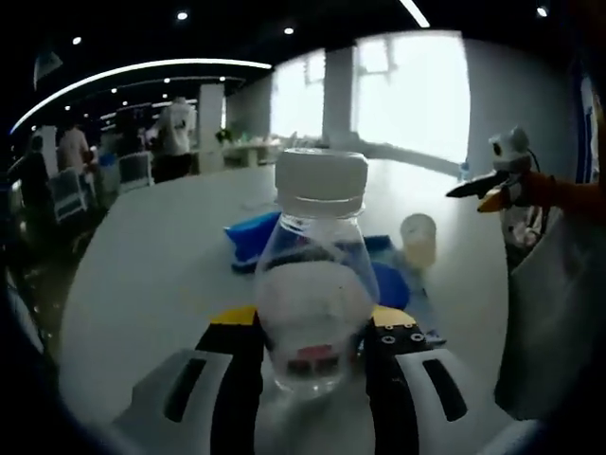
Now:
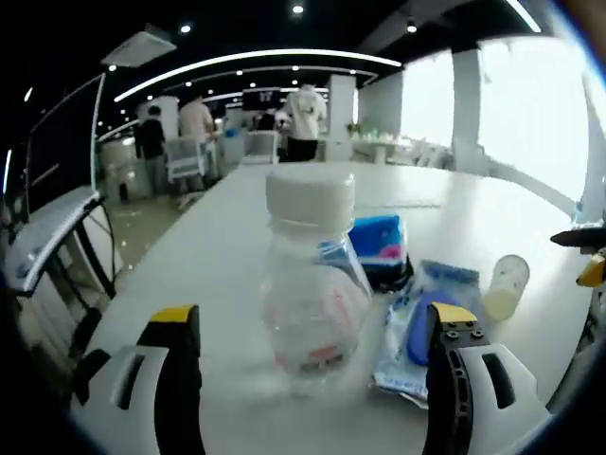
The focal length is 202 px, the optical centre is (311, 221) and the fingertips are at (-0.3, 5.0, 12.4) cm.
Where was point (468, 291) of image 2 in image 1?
[386, 254]
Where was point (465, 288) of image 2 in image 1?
[383, 252]
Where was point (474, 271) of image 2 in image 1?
[384, 236]
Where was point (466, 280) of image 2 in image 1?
[381, 245]
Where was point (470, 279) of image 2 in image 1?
[383, 243]
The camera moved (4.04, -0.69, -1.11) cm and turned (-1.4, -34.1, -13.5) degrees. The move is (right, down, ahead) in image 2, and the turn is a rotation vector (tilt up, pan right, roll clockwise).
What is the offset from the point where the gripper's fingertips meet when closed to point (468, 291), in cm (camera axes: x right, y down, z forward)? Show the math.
Same point in image 1: (386, 254)
Lens distortion: too large to triangulate
Depth ≈ 20.2 cm
Right of the camera ≈ 21.7 cm
Down from the camera ≈ 9.6 cm
From the fingertips = (right, down, depth) - fingertips = (21.7, 9.6, 20.2) - (-0.3, 5.0, 12.4) = (22.0, 4.6, 7.8) cm
Between the fingers? no
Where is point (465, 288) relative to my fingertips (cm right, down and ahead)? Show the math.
Same point in image 1: (383, 252)
Lens distortion: too large to triangulate
Depth ≈ 20.8 cm
Right of the camera ≈ 21.5 cm
Down from the camera ≈ 9.3 cm
From the fingertips = (right, down, depth) - fingertips = (21.5, 9.3, 20.8) - (-0.3, 5.0, 12.4) = (21.8, 4.3, 8.4) cm
Between the fingers? no
